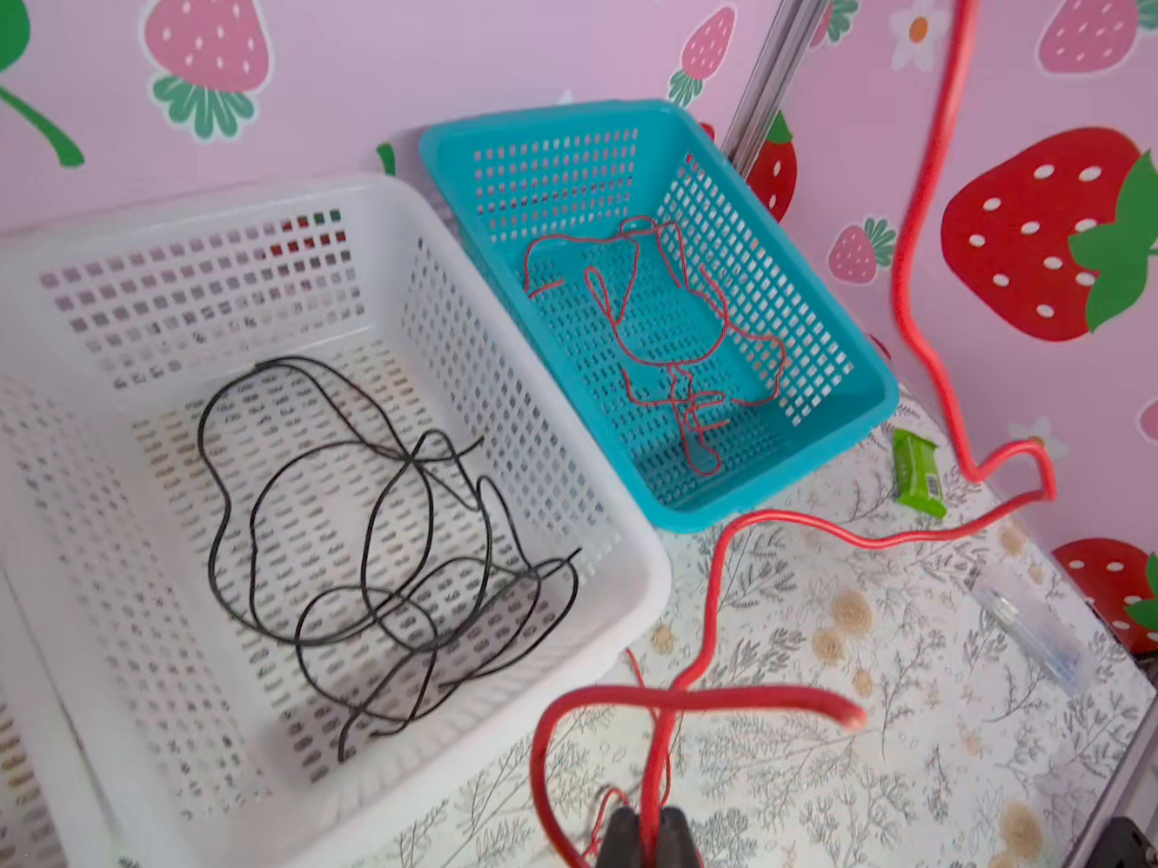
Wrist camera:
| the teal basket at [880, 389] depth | 0.461 meters. |
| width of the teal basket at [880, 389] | 0.346 meters. |
